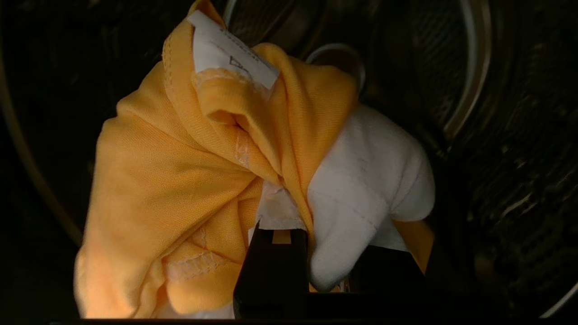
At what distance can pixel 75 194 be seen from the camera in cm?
29.9

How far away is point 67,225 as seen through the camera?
0.942 feet

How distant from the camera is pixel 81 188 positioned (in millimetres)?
306
